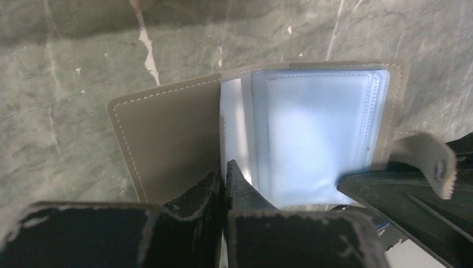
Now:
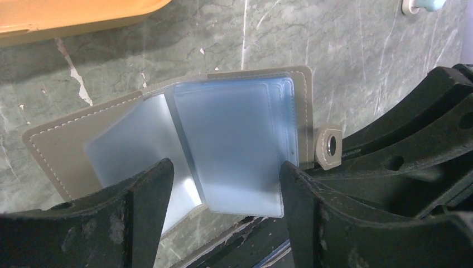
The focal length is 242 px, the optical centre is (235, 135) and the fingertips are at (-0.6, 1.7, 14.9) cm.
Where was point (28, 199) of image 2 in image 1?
[70, 184]
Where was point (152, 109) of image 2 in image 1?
[228, 94]
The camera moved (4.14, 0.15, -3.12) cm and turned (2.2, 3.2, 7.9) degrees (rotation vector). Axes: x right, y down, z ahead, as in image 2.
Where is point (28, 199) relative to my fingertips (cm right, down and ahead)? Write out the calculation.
Match in image 1: (70, 184)
Lens distortion: small
With the camera's turn undone = (70, 184) rotated by (-2.2, -3.2, -7.9) degrees = (57, 220)
Shift in x = 57 - 28 = 29 px
Pixels from centre = 57 - 235 = -178 px
Depth = (focal length × move right - pixels from centre × move ahead) / shift = (242 × 4.14 - (-178) × (-3.12)) / 29 = (1001.88 - 555.36) / 29 = 446.52 / 29 = 15.4 cm
Right of the camera ≈ -13.4 cm
Down from the camera ≈ 4.1 cm
From the fingertips = (right, down, depth) - fingertips = (-13.4, 4.1, 15.4) - (-0.6, 1.7, 14.9) = (-12.8, 2.4, 0.5) cm
Between the fingers? no
